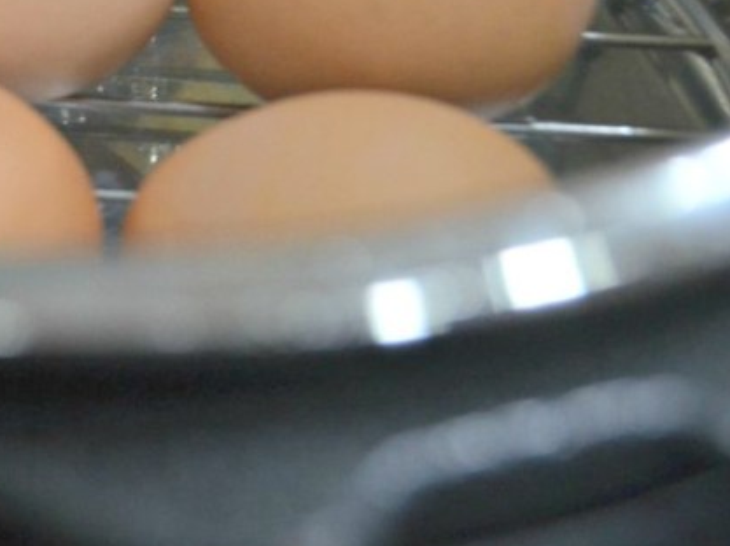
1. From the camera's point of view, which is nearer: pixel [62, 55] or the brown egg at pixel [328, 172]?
the brown egg at pixel [328, 172]
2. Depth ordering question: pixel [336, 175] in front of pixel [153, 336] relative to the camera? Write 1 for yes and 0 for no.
0
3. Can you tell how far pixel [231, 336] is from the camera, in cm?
28 cm
